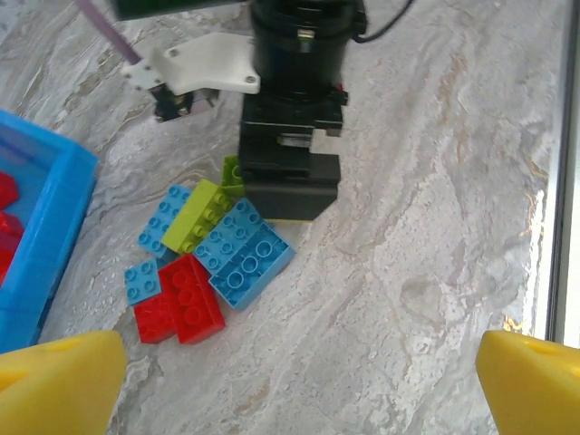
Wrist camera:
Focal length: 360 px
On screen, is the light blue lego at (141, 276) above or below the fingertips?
In the 2D image, the light blue lego at (141, 276) is above the fingertips.
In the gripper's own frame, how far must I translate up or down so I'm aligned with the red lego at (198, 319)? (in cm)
In the end effector's frame, the vertical correction needed to align with the red lego at (198, 319) is 11.3 cm down.
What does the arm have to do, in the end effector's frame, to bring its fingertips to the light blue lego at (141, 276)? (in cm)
Using the gripper's own axes, the move from the fingertips to the light blue lego at (141, 276) is 13.2 cm left, 10.1 cm down and 17.7 cm forward.
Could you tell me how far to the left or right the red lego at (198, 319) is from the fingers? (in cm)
Centering the tool tip on the red lego at (198, 319) calls for a sideways translation of 7.6 cm left.
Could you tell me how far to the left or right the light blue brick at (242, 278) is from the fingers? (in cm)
Centering the tool tip on the light blue brick at (242, 278) calls for a sideways translation of 4.3 cm left.
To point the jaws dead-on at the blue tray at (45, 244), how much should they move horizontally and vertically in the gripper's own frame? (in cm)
To center the blue tray at (45, 244) on the tool axis, the gripper moves 21.8 cm left and 8.0 cm down.
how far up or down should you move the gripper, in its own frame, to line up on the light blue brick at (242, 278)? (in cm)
The gripper's vertical error to the light blue brick at (242, 278), expressed in its own frame, is 8.7 cm down.
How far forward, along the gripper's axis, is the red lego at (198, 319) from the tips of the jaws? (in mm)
The remaining forward travel before the fingers are even with the red lego at (198, 319) is 139 mm.
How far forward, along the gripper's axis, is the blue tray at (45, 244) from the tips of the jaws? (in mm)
Along where the gripper points, the separation between its tips and the blue tray at (45, 244) is 193 mm.
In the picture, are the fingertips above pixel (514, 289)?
No.
